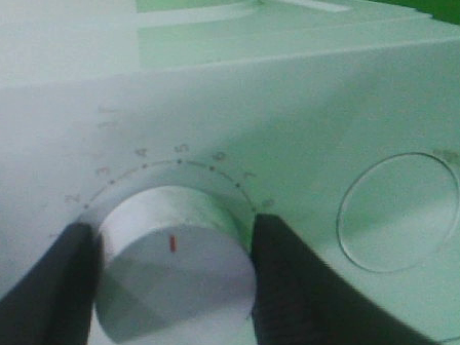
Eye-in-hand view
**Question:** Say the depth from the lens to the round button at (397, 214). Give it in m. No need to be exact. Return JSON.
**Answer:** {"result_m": 0.13}

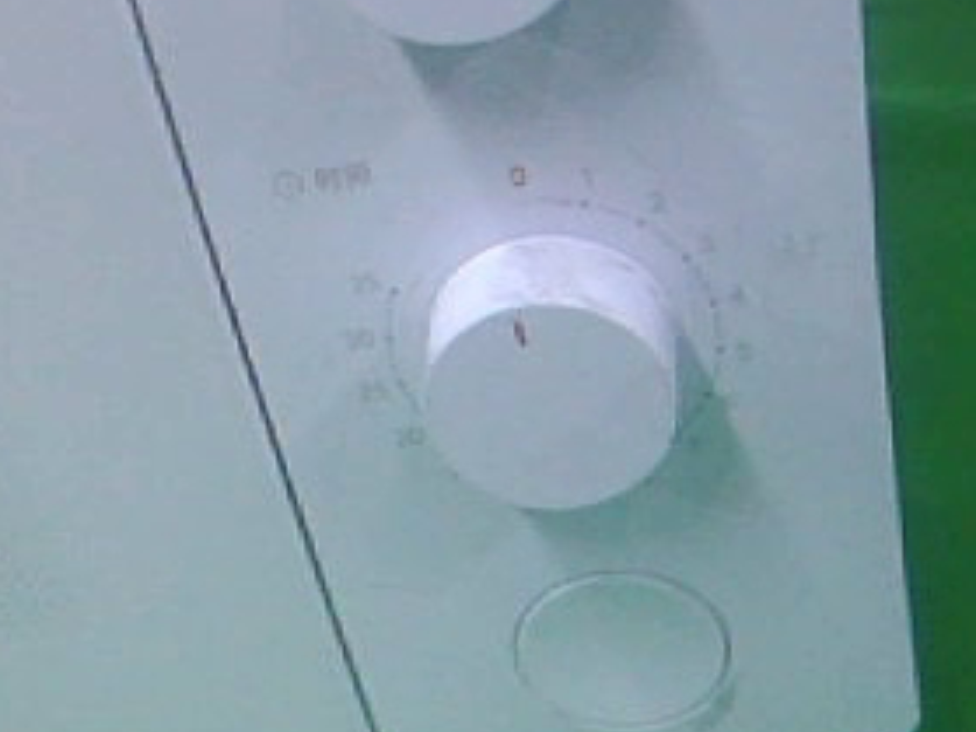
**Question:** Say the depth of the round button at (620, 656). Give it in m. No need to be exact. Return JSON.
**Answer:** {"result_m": 0.29}

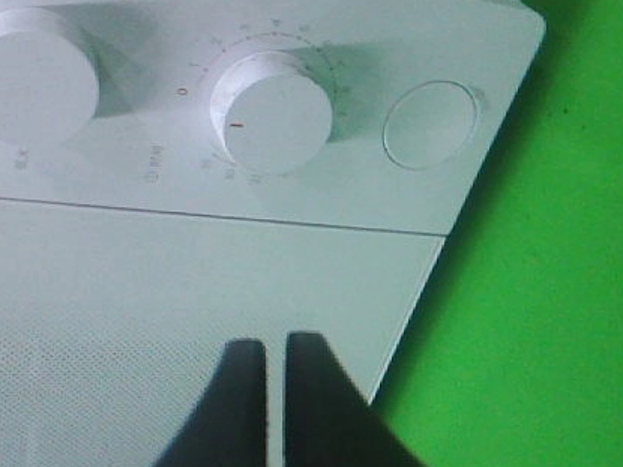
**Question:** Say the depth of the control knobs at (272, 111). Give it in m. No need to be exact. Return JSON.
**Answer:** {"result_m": 0.23}

